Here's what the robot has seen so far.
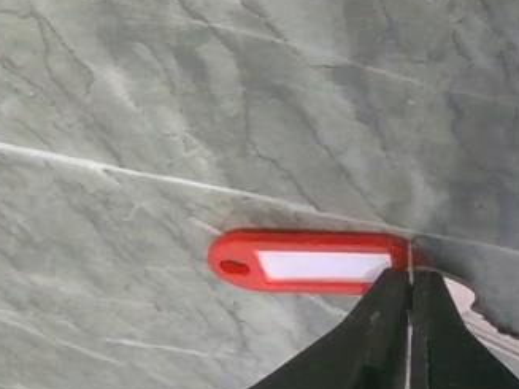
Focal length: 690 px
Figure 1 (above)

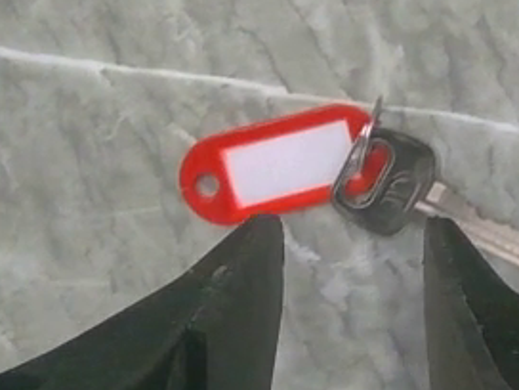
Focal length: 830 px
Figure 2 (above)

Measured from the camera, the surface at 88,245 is 0.210 m away.
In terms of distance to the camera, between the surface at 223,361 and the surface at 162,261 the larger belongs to the surface at 162,261.
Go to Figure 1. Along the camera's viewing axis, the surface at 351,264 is 0.151 m out.
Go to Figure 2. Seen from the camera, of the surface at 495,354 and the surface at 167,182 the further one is the surface at 167,182.
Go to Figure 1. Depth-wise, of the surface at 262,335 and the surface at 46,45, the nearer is the surface at 46,45.
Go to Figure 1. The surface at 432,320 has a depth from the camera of 0.103 m.
